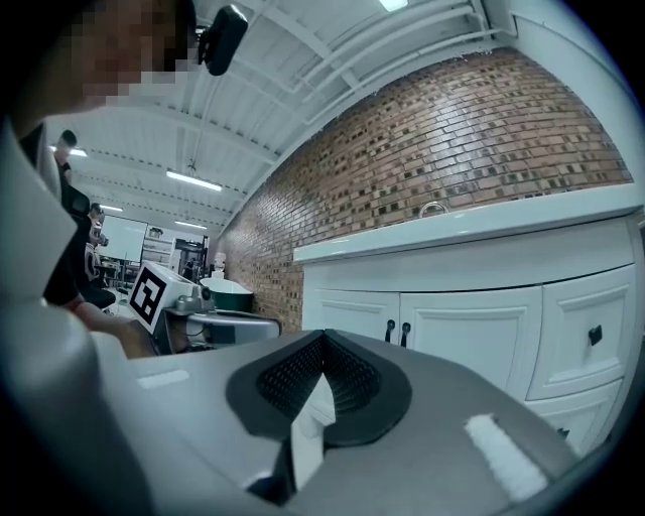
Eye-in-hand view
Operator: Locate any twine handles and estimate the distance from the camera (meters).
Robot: Not found.
Operator: Please tell me the depth of the handles seen at (405, 329) as seen from the camera.
Robot: Approximately 0.29 m.
Operator: How far do you reckon the point at (315, 228) is from the point at (334, 209)?
Robot: Approximately 0.24 m.
Operator: Which one is farther, camera-wise: the point at (328, 176) or the point at (327, 359)?
Robot: The point at (328, 176).
